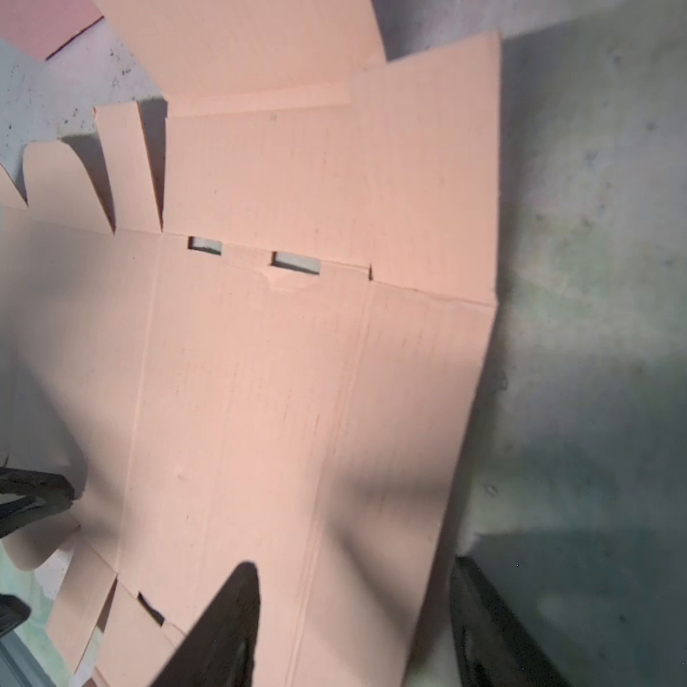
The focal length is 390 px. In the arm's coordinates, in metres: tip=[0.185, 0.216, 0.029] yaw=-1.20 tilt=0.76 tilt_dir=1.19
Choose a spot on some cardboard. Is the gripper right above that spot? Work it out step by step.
Cardboard: pixel (234, 361)
Where the gripper would land: (378, 555)
Offset right in the picture ≈ -0.057 m
Offset up in the picture ≈ 0.050 m
Picture right, in the arm's axes = (cos(yaw), sin(yaw)) = (cos(-1.20), sin(-1.20)) = (0.362, -0.932)
Picture up, in the arm's axes = (-sin(yaw), cos(yaw)) = (0.932, 0.362)
Move = offset right × picture right + offset up × picture up = -0.057 × (0.362, -0.932) + 0.050 × (0.932, 0.362) = (0.026, 0.071) m
New position = tip + move = (0.185, 0.216) + (0.026, 0.071) = (0.211, 0.287) m
Length of the move = √(0.026² + 0.071²) = 0.076 m
Lined up (within 0.02 m)? 0.076 ≥ 0.02, so no
